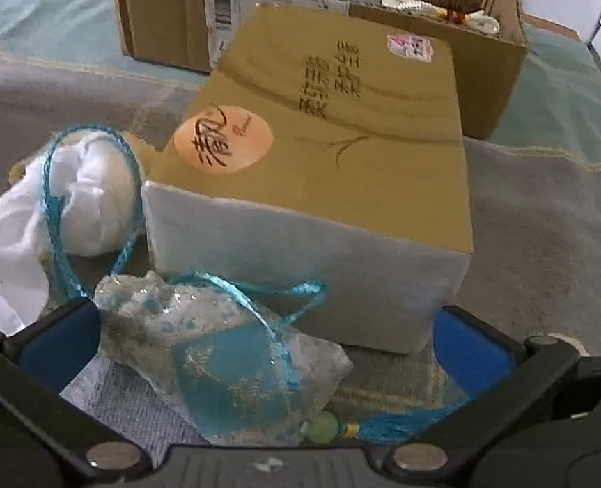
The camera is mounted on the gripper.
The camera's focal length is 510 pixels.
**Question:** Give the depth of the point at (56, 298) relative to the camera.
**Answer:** 6.6 inches.

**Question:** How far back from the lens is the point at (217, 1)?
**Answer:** 9.5 inches.

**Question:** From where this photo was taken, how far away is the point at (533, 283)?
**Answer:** 7.9 inches.

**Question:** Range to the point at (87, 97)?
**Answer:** 10.2 inches.

